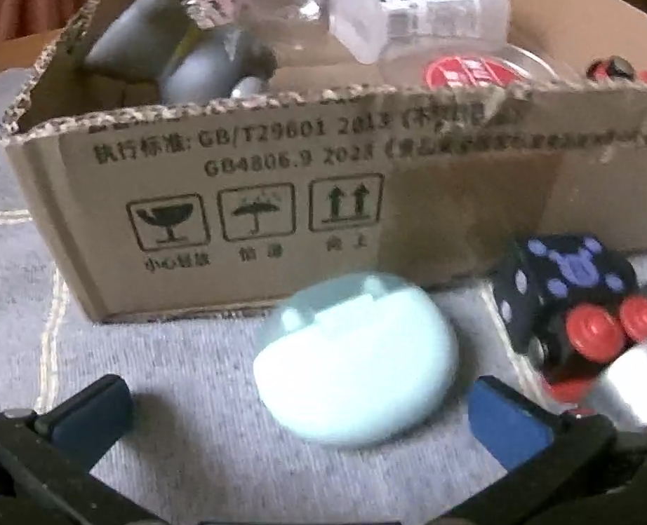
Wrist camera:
[request] Pixel (377,169) or pixel (373,8): which one is nearer the camera?
[reply] pixel (377,169)
[request] how far away is the black-and-red cube at (576,308) from the camera in this shot
[reply] 5.6 in
[request] Depth of the cardboard box at (376,200) from the viewer?
[reply] 5.6 in
[request] nearer the camera? the pale blue case at (353,357) or pixel (325,104)
[reply] pixel (325,104)
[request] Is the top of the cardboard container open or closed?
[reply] It is open.
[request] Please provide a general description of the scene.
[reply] A rounded, pale blue object with a translucent upper part rests on a grey cloth between the two jaws of a gripper. Behind it stands a cardboard box printed with Chinese text and handling symbols, holding assorted items. To the right is a dark cube-shaped object with red buttons and purple markings.
